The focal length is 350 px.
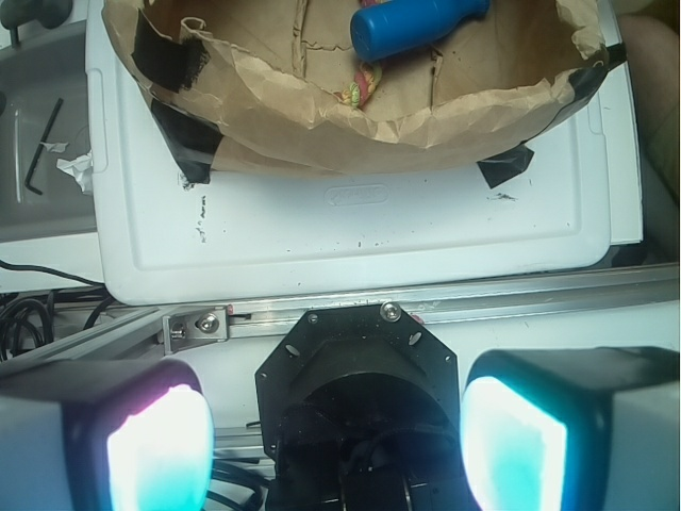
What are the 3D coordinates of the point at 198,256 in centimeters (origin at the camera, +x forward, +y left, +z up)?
(29.0, 10.4, 0.3)

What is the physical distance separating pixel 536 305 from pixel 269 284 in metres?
0.220

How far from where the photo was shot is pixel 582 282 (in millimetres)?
278

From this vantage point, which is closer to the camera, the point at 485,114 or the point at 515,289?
the point at 485,114

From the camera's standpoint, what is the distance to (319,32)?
0.264 metres

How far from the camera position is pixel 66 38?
287mm

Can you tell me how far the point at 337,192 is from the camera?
0.283 metres

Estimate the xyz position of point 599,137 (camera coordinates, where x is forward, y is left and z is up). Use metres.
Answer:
(0.270, -0.228, 0.101)

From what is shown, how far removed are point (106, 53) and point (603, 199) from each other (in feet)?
1.425

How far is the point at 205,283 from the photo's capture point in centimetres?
29.2

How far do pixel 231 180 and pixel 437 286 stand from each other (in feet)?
0.620

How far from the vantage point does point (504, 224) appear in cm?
27.9

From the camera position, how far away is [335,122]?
149mm

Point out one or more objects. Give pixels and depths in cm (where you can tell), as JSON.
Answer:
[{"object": "aluminium rail", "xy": [532, 299], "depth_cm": 28.1}, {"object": "hex key", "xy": [42, 148]}, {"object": "bottle", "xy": [415, 23], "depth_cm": 22.7}, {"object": "white tray", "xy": [362, 235], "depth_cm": 28.5}, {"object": "rope", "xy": [362, 87]}]

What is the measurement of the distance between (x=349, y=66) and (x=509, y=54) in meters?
0.121

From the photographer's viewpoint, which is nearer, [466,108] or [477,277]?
[466,108]

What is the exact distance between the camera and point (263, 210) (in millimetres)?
287
